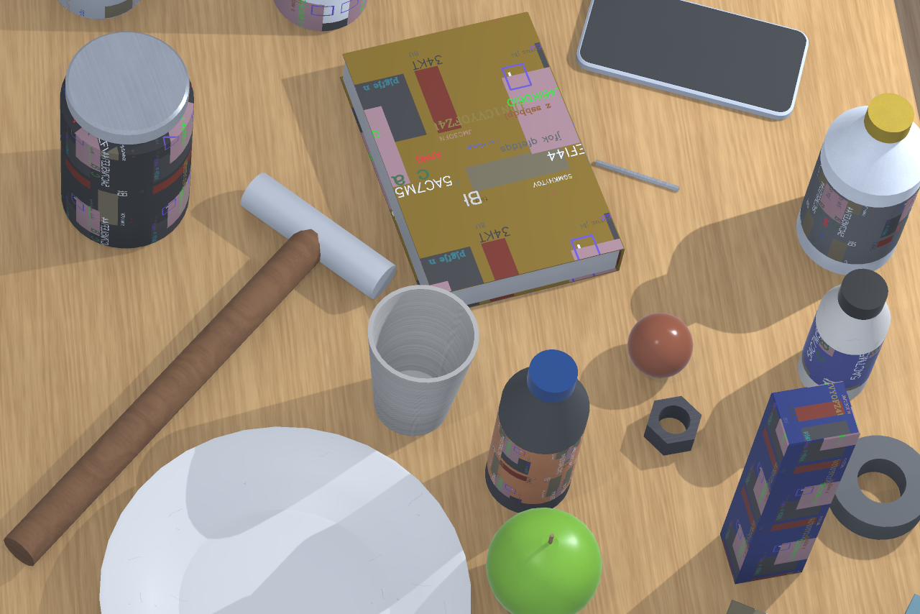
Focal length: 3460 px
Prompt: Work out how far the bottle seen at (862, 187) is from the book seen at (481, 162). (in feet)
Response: The bottle seen at (862, 187) and the book seen at (481, 162) sit about 0.8 ft from each other.

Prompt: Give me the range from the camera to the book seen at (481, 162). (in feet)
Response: The image puts the book seen at (481, 162) at a depth of 7.5 ft.

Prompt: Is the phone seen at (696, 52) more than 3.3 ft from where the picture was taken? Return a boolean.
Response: true

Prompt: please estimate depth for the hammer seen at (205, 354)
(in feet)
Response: The distance between the lens and the hammer seen at (205, 354) is 7.3 ft.

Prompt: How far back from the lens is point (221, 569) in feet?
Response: Point (221, 569) appears at a camera distance of 7.1 ft.

